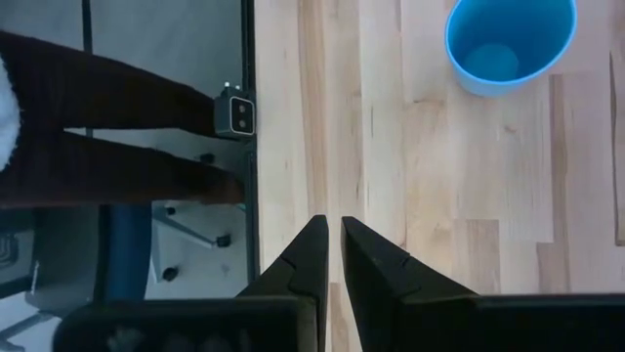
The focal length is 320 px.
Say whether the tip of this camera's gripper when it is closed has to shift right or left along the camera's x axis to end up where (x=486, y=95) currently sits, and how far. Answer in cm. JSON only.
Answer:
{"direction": "right", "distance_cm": 15.0}

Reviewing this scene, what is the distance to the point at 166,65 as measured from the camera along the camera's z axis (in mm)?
1481

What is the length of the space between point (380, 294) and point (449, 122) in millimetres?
297

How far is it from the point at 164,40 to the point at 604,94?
163.5 cm

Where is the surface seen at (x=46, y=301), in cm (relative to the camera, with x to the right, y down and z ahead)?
(-85.8, 40.9, 102.4)

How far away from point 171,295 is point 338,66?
5.104 feet

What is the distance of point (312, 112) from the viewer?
0.39 meters

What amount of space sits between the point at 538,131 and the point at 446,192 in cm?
9.9

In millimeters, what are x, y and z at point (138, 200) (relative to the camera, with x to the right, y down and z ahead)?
(-477, 70, 878)

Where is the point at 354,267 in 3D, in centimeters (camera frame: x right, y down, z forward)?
(1.3, 2.6, 9.2)

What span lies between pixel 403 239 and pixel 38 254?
1.22m

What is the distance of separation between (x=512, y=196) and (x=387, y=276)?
29.7 cm

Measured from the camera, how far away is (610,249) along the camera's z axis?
0.28 meters

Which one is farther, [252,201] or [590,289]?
[252,201]

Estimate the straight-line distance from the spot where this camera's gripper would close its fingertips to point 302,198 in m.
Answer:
0.28

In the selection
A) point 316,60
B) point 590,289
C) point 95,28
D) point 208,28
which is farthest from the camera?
point 95,28

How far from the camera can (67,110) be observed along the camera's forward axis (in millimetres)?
671

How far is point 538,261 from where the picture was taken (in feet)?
0.98

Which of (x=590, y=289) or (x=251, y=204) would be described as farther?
(x=251, y=204)

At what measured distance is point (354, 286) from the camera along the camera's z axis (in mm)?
93

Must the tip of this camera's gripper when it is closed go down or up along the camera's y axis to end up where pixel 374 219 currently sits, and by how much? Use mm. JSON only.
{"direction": "down", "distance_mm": 31}

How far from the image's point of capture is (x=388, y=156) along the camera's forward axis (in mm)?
352

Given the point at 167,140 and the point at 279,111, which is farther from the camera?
the point at 167,140

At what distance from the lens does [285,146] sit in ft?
1.32

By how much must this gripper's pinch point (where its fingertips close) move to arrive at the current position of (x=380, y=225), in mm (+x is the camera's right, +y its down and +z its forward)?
(68, 37, 247)

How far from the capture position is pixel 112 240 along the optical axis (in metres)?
0.93

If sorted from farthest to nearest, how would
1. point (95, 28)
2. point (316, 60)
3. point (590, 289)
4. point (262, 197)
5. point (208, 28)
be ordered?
point (95, 28), point (208, 28), point (262, 197), point (316, 60), point (590, 289)
